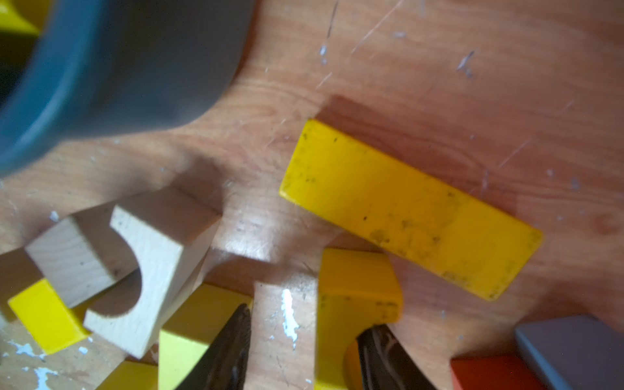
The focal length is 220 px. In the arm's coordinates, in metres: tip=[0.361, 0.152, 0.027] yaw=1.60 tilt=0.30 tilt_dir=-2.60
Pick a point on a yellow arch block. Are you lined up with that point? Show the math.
Yellow arch block: pixel (354, 286)
Where the gripper would land: (311, 293)
Error right in the picture ≈ 0.018 m
Error up in the picture ≈ 0.022 m
Picture right, in the arm's axes = (cos(yaw), sin(yaw)) = (cos(1.60), sin(1.60)) = (-0.029, 1.000)
Picture up, in the arm's axes = (-sin(yaw), cos(yaw)) = (-1.000, -0.029)
Move = error right × picture right + error up × picture up = 0.018 × (-0.029, 1.000) + 0.022 × (-1.000, -0.029) = (-0.023, 0.017) m
Target = tip + move = (0.361, 0.152) + (-0.023, 0.017) = (0.338, 0.169) m
Distance to move = √((-0.023)² + 0.017²) = 0.029 m
Lined up (within 0.02 m)? 0.029 ≥ 0.02, so no
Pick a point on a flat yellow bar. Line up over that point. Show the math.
Flat yellow bar: pixel (405, 209)
Where the gripper would land: (311, 293)
Error right in the picture ≈ 0.035 m
Error up in the picture ≈ 0.047 m
Picture right, in the arm's axes = (cos(yaw), sin(yaw)) = (cos(1.60), sin(1.60)) = (-0.029, 1.000)
Picture up, in the arm's axes = (-sin(yaw), cos(yaw)) = (-1.000, -0.029)
Move = error right × picture right + error up × picture up = 0.035 × (-0.029, 1.000) + 0.047 × (-1.000, -0.029) = (-0.048, 0.034) m
Target = tip + move = (0.361, 0.152) + (-0.048, 0.034) = (0.313, 0.186) m
Distance to move = √((-0.048)² + 0.034²) = 0.059 m
Lined up to begin with (within 0.02 m)? 0.059 ≥ 0.02, so no
